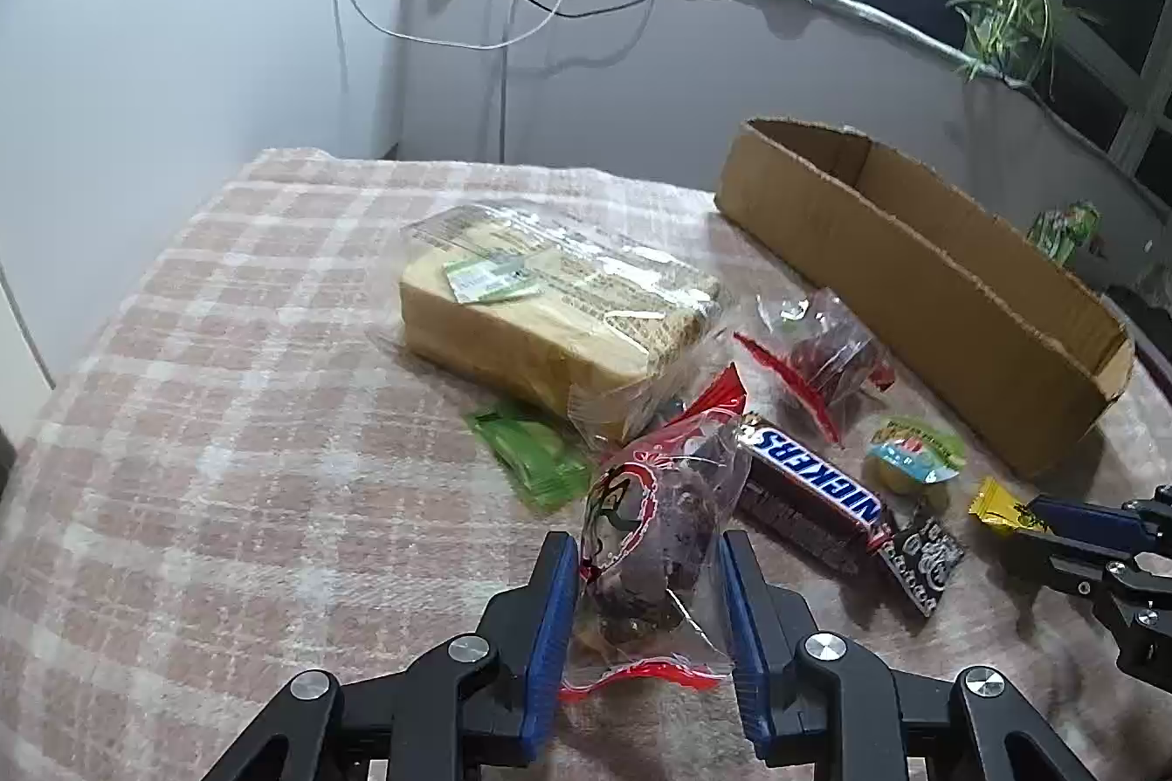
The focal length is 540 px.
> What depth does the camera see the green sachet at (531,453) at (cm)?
15.8 cm.
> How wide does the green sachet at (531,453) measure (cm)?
2.0 cm.
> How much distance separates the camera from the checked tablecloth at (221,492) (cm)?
12.2 cm.
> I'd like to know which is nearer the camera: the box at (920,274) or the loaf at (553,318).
The loaf.
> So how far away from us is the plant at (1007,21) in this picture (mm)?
491 mm.
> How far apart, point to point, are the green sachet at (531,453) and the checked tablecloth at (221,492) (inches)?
3.9 in.
